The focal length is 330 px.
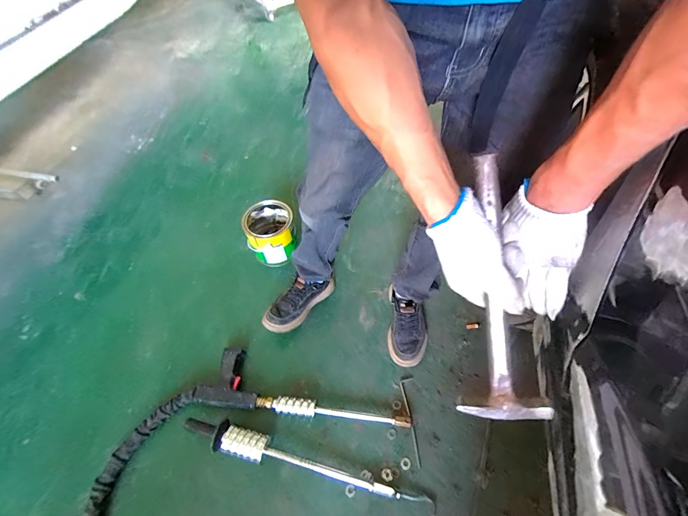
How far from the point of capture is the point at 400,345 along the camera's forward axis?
0.910m

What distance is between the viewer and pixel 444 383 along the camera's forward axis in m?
0.906

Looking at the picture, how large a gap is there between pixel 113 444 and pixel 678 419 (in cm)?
108.2

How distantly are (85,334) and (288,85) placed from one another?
155.6 centimetres

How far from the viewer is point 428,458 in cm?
80.1

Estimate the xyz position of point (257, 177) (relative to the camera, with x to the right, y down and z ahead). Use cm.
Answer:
(-37.1, -34.7, 141.3)

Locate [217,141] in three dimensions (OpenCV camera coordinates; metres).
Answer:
(-0.609, -0.564, 1.592)

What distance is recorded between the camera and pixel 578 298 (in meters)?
0.391

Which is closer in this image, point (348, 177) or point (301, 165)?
point (348, 177)

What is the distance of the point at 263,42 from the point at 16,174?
1.526 m

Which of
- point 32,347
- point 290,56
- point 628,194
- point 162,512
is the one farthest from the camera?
point 290,56

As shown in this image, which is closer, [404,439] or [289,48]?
[404,439]

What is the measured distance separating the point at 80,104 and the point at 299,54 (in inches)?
49.00

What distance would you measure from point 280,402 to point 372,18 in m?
0.819

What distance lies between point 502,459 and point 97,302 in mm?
1250

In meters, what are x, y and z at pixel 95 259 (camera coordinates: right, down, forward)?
(-0.888, 0.006, 1.178)

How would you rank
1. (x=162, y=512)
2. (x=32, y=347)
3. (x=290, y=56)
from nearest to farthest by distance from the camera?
(x=162, y=512), (x=32, y=347), (x=290, y=56)

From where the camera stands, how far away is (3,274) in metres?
1.117

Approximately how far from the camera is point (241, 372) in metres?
0.908

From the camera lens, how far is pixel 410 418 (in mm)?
828

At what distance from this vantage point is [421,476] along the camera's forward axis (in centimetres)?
77.9

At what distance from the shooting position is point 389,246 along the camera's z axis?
116.6 cm

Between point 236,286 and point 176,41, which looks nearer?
point 236,286
